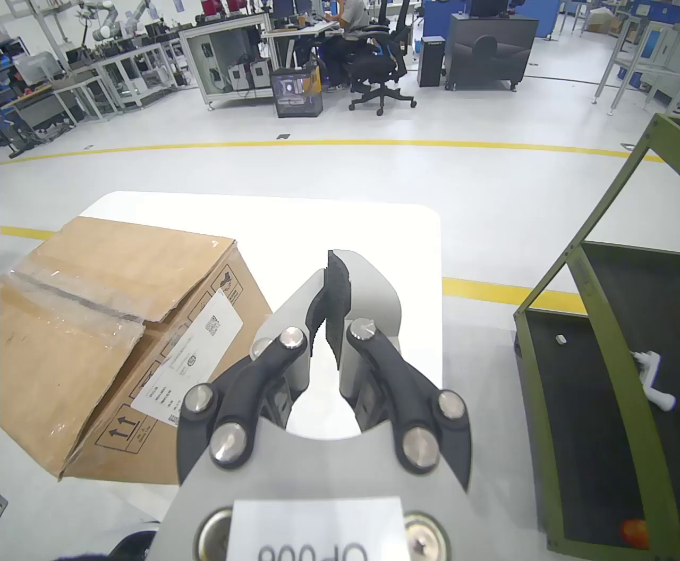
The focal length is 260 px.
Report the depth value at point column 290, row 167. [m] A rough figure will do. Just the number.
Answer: 1.8
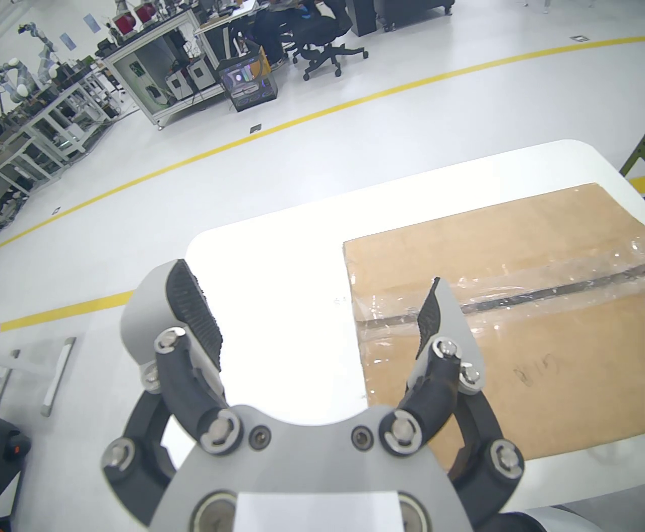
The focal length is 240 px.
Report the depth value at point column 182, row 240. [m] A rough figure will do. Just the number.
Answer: 1.7
